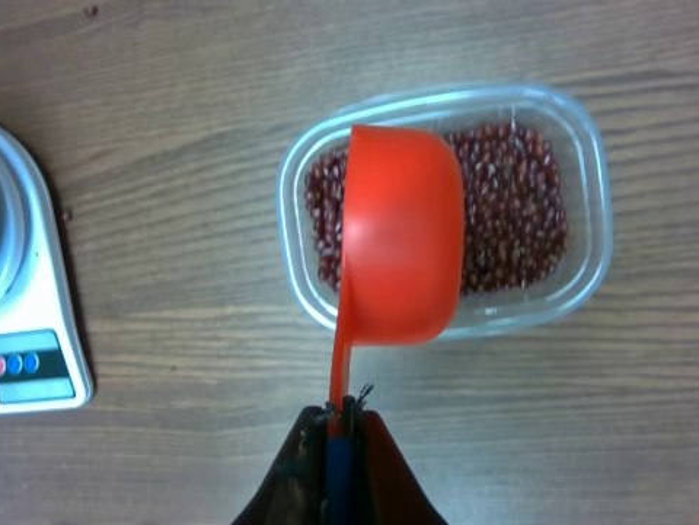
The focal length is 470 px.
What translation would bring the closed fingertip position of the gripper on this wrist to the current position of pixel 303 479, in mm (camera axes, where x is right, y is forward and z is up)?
(-7, -30, 5)

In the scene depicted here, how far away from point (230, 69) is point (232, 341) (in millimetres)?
185

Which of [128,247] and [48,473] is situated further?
[48,473]

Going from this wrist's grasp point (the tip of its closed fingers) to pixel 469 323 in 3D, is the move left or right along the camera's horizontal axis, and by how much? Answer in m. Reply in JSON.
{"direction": "right", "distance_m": 0.059}

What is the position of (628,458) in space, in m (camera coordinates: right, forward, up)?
(0.176, 0.295, -0.124)

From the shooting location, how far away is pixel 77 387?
341 millimetres

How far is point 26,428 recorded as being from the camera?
371 mm

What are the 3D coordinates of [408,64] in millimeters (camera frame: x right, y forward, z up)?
(37, 291, 122)

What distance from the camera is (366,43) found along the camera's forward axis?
0.294m

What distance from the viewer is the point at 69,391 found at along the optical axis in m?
0.342

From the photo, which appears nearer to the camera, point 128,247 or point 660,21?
point 660,21

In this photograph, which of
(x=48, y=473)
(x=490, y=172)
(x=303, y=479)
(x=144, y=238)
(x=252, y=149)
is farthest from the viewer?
(x=48, y=473)

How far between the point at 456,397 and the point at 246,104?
0.237 m

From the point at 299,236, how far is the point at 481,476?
0.667ft

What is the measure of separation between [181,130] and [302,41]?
10.1 centimetres

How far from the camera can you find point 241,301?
328 millimetres

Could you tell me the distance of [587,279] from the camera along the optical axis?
21.9cm

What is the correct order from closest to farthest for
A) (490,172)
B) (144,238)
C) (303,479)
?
1. (303,479)
2. (490,172)
3. (144,238)

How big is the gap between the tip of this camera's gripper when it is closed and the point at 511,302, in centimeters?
17.0

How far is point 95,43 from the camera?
0.325 meters

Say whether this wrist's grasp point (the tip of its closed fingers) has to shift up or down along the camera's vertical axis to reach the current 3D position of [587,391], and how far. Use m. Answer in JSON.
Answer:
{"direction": "down", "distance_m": 0.047}

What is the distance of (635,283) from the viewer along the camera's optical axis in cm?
28.3

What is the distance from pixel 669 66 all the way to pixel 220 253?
298 millimetres

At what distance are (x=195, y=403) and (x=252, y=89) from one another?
223mm

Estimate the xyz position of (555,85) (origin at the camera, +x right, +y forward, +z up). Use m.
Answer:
(0.123, 0.278, 0.105)

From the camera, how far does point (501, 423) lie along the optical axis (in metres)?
0.307
